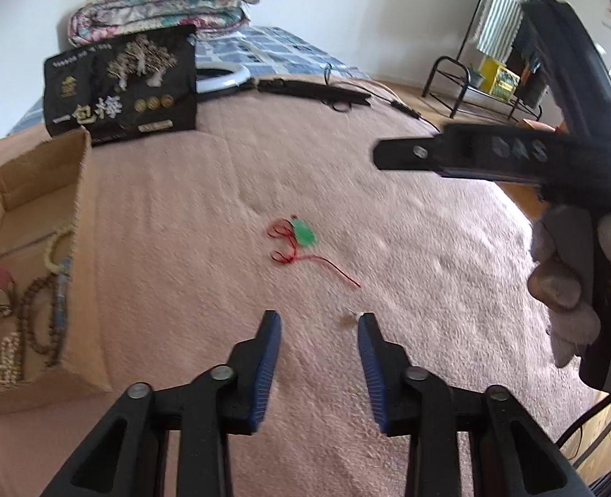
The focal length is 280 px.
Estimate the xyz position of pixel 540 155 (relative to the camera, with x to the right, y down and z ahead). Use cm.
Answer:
(8.9, -3.6, 7.5)

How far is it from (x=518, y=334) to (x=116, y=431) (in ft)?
1.047

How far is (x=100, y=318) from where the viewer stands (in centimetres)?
16.6

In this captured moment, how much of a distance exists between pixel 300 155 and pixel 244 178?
0.083 meters

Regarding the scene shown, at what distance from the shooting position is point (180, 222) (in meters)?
0.236

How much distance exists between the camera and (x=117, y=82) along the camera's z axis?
0.256m

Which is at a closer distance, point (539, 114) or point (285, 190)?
point (285, 190)

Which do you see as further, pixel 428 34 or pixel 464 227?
pixel 428 34

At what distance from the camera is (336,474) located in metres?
0.134

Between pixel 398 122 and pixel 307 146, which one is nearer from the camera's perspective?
pixel 307 146

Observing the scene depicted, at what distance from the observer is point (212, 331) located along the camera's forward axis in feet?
0.596

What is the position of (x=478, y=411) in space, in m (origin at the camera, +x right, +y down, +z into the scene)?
(0.050, 0.048, 0.060)

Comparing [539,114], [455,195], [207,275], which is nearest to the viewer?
[207,275]

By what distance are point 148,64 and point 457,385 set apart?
477 millimetres

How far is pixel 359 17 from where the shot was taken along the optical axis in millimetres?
1295

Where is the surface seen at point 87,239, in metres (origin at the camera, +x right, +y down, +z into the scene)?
(-0.174, -0.007, 0.174)

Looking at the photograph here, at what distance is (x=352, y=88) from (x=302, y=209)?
1.353 ft

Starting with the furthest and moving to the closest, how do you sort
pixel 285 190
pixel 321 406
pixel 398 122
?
pixel 398 122, pixel 285 190, pixel 321 406

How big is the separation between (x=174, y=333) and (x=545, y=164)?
22.7 cm

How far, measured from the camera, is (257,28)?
3.609 ft

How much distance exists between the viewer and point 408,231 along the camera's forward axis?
277 millimetres

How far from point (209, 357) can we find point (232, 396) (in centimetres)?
11.1

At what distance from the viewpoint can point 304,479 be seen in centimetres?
12.9
